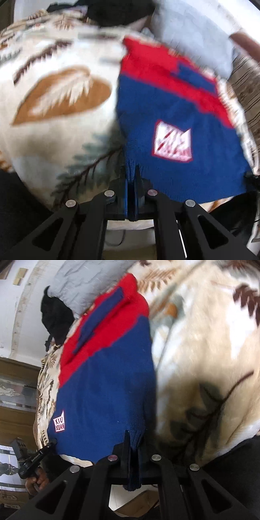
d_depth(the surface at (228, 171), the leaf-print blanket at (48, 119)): 66 mm.
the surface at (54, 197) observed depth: 98 mm.
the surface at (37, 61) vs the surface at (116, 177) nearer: The surface at (116, 177).
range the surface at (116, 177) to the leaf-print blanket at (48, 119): 108 mm.
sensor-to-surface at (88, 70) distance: 194 mm.
